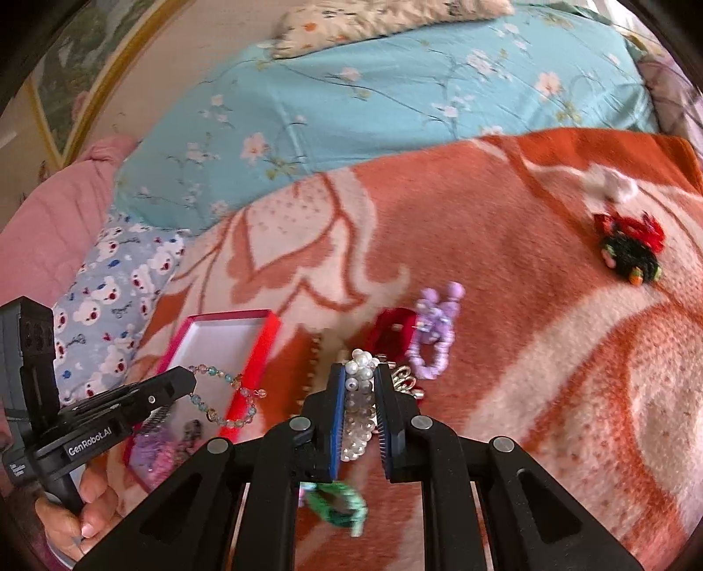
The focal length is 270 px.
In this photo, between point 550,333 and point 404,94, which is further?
point 404,94

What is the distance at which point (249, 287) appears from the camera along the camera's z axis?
16.69 inches

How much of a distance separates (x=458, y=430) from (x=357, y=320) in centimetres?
17.7

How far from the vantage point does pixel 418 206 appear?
0.370 meters

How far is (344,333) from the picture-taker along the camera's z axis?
0.315m

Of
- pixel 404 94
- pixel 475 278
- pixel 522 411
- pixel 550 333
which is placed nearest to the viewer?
pixel 522 411

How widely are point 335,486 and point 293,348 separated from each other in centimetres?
17.8

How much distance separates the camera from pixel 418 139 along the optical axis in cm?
40.1

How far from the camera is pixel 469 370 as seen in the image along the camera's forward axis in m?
0.202

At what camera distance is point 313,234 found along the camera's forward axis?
433 millimetres

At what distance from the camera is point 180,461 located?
8.41 inches

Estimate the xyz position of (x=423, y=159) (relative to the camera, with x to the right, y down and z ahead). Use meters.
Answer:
(0.107, -0.227, 0.382)

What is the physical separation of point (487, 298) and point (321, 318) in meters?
0.198

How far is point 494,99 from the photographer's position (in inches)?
13.02

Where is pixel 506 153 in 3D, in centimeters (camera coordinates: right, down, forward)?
(23.9, -23.7, 33.6)

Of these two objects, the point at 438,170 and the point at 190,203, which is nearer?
the point at 438,170

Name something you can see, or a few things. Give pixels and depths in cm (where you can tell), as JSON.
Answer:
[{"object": "beaded bracelet", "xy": [229, 395]}, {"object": "round-beaded pearl bracelet", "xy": [360, 413]}, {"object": "purple scrunchie", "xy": [433, 338], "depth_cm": 23.3}]

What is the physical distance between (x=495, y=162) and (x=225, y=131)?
1.619ft
